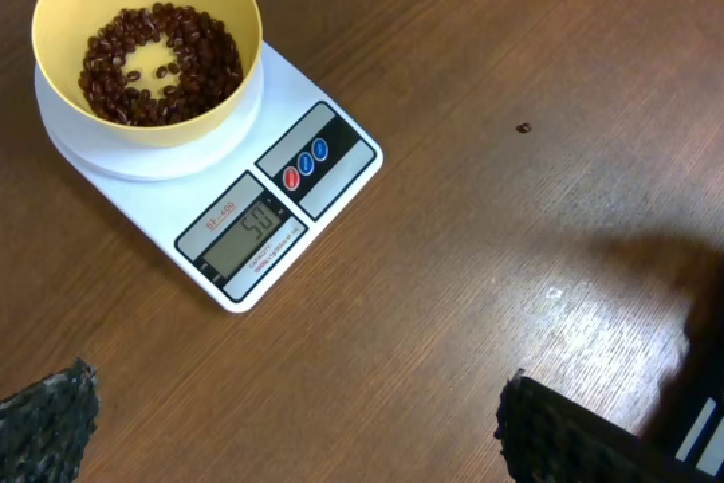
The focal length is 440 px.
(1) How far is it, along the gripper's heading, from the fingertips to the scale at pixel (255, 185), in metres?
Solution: 0.200 m more.
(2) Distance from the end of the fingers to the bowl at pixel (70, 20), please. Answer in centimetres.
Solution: Estimated at 25.4 cm.
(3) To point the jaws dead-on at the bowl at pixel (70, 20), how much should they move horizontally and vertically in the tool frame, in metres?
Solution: Shift 0.132 m to the left and 0.077 m up.
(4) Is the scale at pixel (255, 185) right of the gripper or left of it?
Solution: Looks like left.
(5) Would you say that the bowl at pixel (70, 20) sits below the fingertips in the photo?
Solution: No.
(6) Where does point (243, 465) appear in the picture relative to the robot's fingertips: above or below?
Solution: Point (243, 465) appears below the robot's fingertips in the picture.
